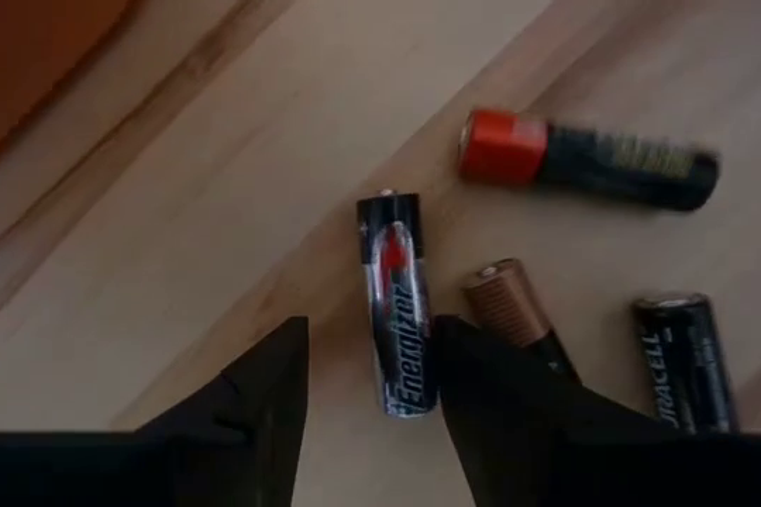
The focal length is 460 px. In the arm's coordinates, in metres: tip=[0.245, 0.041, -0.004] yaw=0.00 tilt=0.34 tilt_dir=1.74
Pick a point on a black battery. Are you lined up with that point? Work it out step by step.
Black battery: at (396, 323)
Spot straight below the gripper: (368, 337)
Error right in the image ≈ 0.007 m
Error up in the image ≈ 0.004 m
Image right, in the arm's axes = (cos(yaw), sin(yaw)) = (cos(0.00), sin(0.00)) = (1.000, 0.000)
Image up, in the arm's axes = (-sin(yaw), cos(yaw)) = (0.000, 1.000)
Move = error right × image right + error up × image up = 0.007 × (1.000, 0.000) + 0.004 × (0.000, 1.000) = (0.007, 0.004) m
Goal = tip + move = (0.245, 0.041) + (0.007, 0.004) = (0.252, 0.045) m
Length of the move = √(0.007² + 0.004²) = 0.008 m
Lined up (within 0.02 m)? 0.008 < 0.02, so yes
